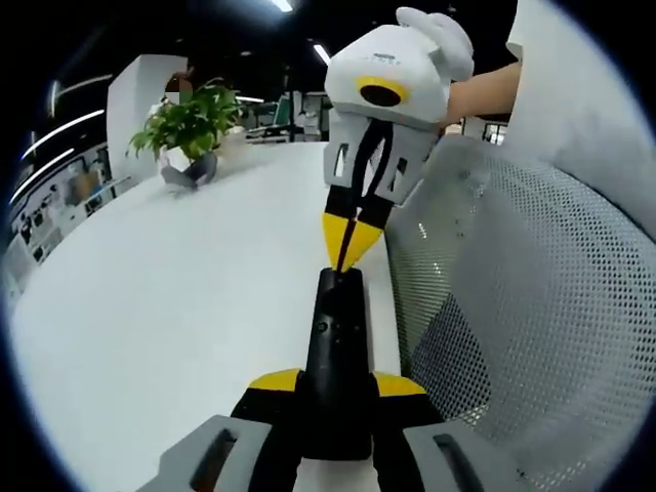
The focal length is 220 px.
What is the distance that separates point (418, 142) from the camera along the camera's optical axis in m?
0.128

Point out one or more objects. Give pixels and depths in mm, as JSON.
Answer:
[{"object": "potted plant", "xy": [190, 128], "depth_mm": 394}, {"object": "white table", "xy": [185, 308], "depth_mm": 157}, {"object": "long black remote", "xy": [338, 328], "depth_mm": 126}]

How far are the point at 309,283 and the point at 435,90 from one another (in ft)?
0.585

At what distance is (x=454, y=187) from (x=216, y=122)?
0.603 meters

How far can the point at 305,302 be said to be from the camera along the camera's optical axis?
17.5cm

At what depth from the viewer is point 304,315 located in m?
0.165

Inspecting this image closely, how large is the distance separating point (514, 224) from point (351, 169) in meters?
0.128

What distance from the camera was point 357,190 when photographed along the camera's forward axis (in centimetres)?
15.4

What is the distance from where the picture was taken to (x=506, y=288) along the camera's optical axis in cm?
11.1

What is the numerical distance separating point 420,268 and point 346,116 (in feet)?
0.487

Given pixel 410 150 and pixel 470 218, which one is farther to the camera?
pixel 470 218

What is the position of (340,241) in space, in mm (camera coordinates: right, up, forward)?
(1, 17, 165)

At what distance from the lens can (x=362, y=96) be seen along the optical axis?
0.093 metres

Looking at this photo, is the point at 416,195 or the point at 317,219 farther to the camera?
the point at 317,219

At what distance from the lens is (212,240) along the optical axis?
24.8cm

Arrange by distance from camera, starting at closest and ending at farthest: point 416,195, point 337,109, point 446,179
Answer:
point 337,109, point 446,179, point 416,195

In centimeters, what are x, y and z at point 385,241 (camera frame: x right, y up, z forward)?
(6.0, 3.0, 27.9)

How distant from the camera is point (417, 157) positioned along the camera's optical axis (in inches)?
5.22
